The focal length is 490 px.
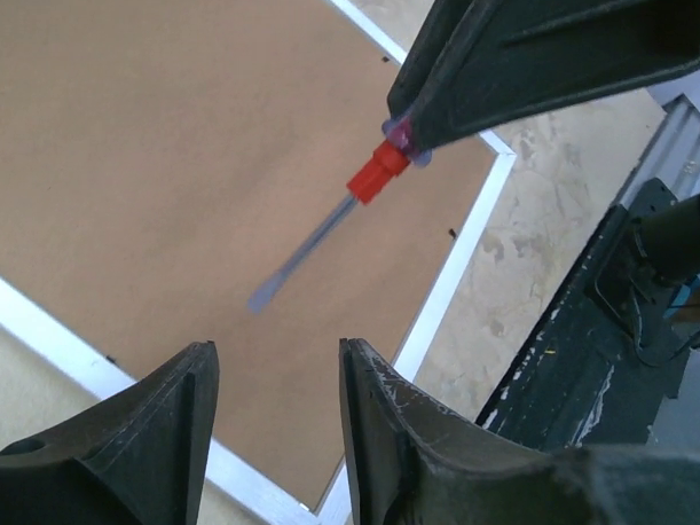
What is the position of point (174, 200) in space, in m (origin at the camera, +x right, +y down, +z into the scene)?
(-0.096, -0.034, 0.261)

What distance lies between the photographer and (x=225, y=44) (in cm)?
31.8

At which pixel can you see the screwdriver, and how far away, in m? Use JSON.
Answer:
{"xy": [315, 239], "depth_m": 0.289}

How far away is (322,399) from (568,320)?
22.9 centimetres

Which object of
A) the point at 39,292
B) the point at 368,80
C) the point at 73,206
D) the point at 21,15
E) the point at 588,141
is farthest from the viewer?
the point at 588,141

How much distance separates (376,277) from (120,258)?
0.150 metres

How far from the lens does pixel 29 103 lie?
24.1 cm

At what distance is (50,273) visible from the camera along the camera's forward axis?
218 millimetres

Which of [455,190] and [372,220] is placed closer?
[372,220]

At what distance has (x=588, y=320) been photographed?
0.406 metres

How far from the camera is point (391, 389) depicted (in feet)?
0.344

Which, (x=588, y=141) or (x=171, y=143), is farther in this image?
(x=588, y=141)

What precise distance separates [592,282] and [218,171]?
0.312 meters

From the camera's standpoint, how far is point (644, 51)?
5.84 inches

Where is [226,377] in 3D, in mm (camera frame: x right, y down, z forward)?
(-62, 58, 242)

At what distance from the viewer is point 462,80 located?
146mm

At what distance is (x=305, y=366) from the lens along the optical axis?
0.266m

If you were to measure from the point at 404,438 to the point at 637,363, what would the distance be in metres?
0.399
